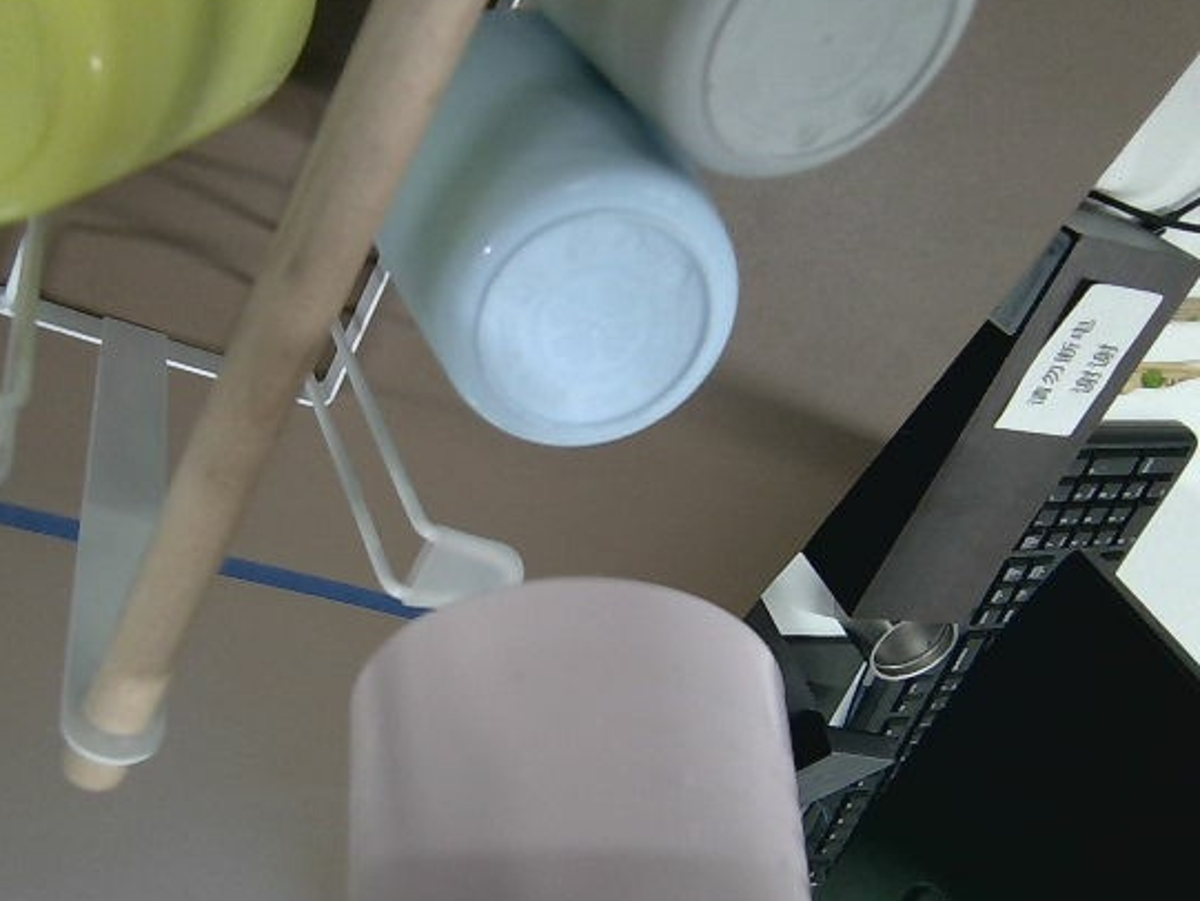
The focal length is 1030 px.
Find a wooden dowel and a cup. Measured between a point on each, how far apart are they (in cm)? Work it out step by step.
Wooden dowel: pixel (424, 12), depth: about 13.3 cm
Cup: pixel (582, 853), depth: about 10.8 cm
Offset in the image plane: about 10.2 cm
Depth offset = 13.3 - 10.8 = 2.5 cm
Total distance = sqrt(offset in the image plane^2 + depth offset^2) = sqrt(10.2^2 + 2.5^2) = 10.5 cm
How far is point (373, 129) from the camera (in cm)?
14.1
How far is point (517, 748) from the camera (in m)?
0.12
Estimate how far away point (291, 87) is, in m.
0.30
